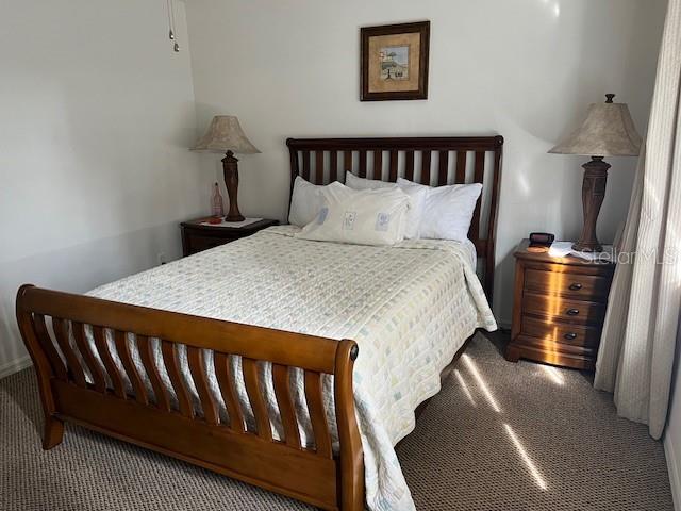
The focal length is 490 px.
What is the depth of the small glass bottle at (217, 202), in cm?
385.7
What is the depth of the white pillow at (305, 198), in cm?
331.1
